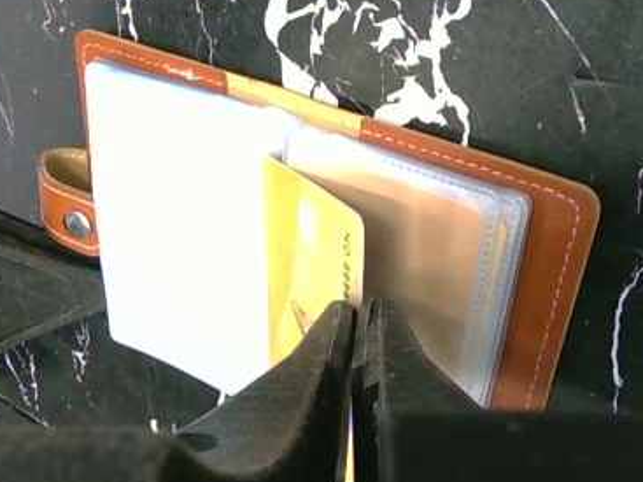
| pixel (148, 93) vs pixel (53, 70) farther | pixel (53, 70) |
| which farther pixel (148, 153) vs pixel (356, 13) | pixel (148, 153) |
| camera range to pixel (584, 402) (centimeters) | 15.5 |
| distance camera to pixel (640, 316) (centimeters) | 14.0 |
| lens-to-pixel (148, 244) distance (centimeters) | 21.1 |
